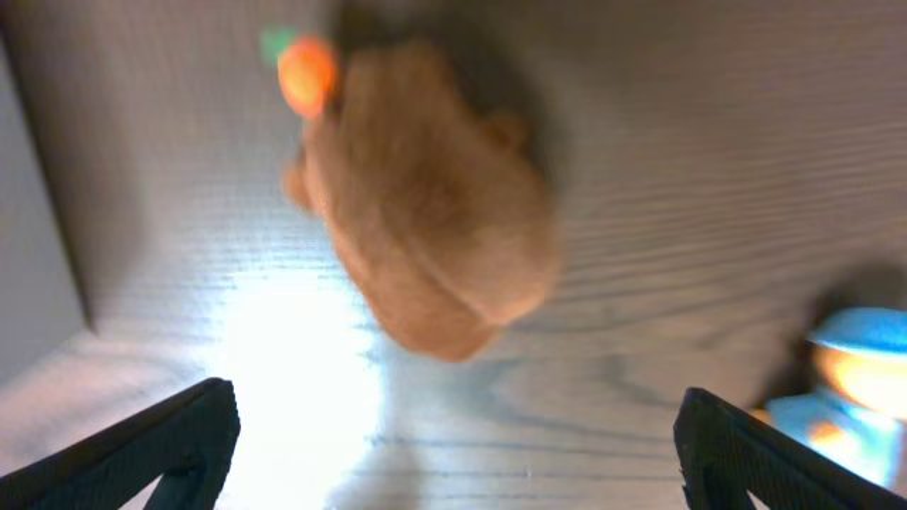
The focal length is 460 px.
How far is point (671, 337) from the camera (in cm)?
24.6
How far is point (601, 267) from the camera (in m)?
0.232
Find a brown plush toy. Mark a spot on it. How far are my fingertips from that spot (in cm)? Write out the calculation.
Where the fingertips would meet: at (448, 421), depth ≈ 9.5 cm
Brown plush toy: at (420, 183), depth ≈ 13.8 cm
Ahead = object depth - fingertip depth = 13.8 - 9.5 = 4.3 cm
Right of the fingertips ≈ -0.9 cm
Down from the fingertips ≈ -5.6 cm
Straight-line distance = √(ahead² + right² + down²) = √(4.3² + (-0.9)² + (-5.6)²) = 7.1 cm
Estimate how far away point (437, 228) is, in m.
0.137
